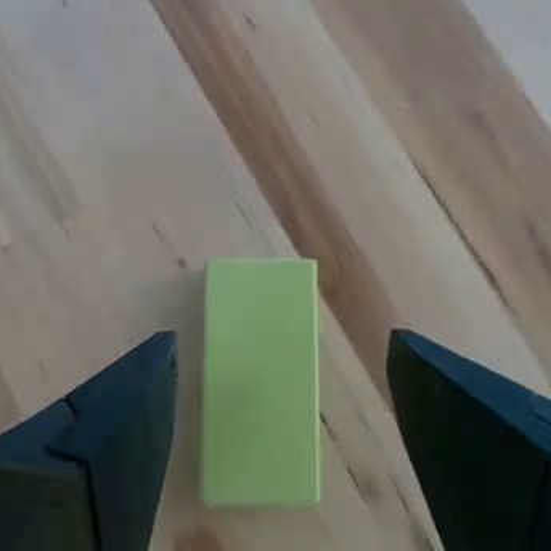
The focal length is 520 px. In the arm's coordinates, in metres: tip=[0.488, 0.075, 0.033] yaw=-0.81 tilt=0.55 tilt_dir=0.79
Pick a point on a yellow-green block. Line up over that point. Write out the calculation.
Yellow-green block: pixel (262, 379)
Going straight down, the gripper lands at: (284, 355)
Error right in the picture ≈ -0.006 m
Error up in the picture ≈ -0.006 m
Picture right, in the arm's axes = (cos(yaw), sin(yaw)) = (cos(-0.81), sin(-0.81)) = (0.689, -0.724)
Picture up, in the arm's axes = (-sin(yaw), cos(yaw)) = (0.724, 0.689)
Move = error right * picture right + error up * picture up = -0.006 * (0.689, -0.724) + (-0.006) * (0.724, 0.689) = (-0.008, 0.000) m
Target = tip + move = (0.488, 0.075) + (-0.008, 0.000) = (0.480, 0.075) m
Length of the move = sqrt((-0.008)^2 + 0.000^2) = 0.008 m
Lined up before moving (within 0.02 m)? 0.008 < 0.02, so yes
